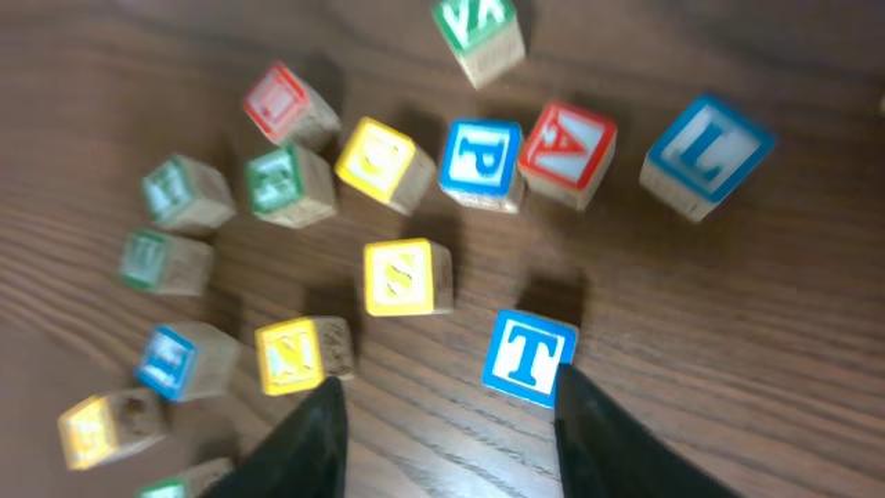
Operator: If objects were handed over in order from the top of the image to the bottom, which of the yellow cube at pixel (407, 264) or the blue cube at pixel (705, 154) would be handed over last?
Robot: the yellow cube
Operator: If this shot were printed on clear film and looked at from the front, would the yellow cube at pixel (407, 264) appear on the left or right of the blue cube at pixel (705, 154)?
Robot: left
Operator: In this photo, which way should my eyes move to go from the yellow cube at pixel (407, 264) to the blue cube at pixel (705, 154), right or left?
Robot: right
